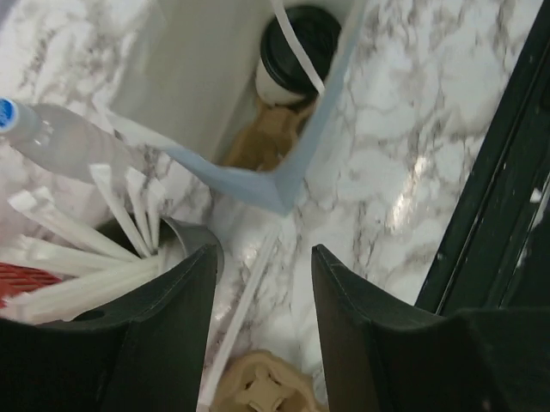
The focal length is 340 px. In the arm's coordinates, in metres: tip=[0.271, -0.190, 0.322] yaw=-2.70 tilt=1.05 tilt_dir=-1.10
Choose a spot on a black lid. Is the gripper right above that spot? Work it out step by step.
Black lid: pixel (315, 27)
Going straight down, the gripper lands at: (285, 262)
Error right in the image ≈ 0.037 m
Error up in the image ≈ 0.230 m
Image right, in the arm's axes = (cos(yaw), sin(yaw)) = (cos(-2.70), sin(-2.70)) = (-0.904, -0.427)
Image up, in the arm's axes = (-sin(yaw), cos(yaw)) = (0.427, -0.904)
Move = error right × image right + error up × image up = 0.037 × (-0.904, -0.427) + 0.230 × (0.427, -0.904) = (0.065, -0.224) m
Target = tip + move = (0.271, -0.190) + (0.065, -0.224) = (0.336, -0.414) m
Length of the move = √(0.065² + (-0.224)²) = 0.233 m
Lined up (within 0.02 m)? 0.233 ≥ 0.02, so no
